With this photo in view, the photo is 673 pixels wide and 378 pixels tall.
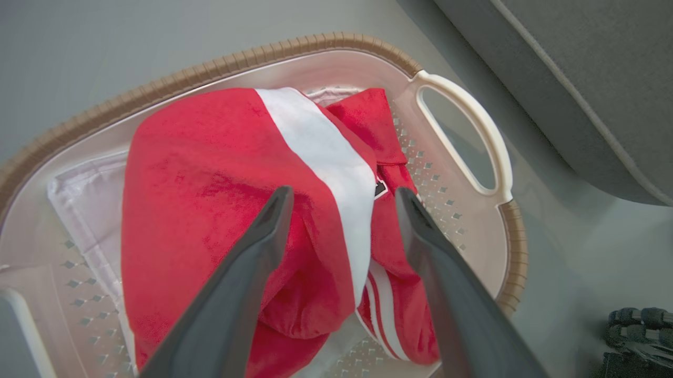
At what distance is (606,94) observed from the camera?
259 millimetres

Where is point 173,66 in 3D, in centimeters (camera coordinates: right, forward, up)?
(-20.3, 31.1, 14.1)

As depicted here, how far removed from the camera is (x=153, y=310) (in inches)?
5.06

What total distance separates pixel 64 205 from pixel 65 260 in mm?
37

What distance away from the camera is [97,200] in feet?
0.519

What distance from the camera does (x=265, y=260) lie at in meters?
0.078

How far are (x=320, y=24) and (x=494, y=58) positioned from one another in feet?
0.827

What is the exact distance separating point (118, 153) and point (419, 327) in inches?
8.47

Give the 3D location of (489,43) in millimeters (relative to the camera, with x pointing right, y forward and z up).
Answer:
(208, 348, 188)

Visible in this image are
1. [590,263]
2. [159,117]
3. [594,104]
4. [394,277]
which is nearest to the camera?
[159,117]

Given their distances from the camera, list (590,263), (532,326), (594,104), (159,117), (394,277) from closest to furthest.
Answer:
(159,117)
(394,277)
(594,104)
(532,326)
(590,263)

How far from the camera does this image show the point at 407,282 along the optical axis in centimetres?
16.4

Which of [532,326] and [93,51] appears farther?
[532,326]

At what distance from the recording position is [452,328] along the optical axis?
2.38 inches

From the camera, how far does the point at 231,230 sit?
134 millimetres

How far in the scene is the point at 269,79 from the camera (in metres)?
0.190

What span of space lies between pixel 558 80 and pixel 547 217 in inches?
7.96

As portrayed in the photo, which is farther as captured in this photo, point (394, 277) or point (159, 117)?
point (394, 277)

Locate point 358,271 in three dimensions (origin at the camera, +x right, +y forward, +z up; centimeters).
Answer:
(1.1, 13.1, -4.7)

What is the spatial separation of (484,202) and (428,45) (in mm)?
326

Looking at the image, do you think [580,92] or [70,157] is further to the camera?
[580,92]

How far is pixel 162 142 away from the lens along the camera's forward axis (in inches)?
5.25
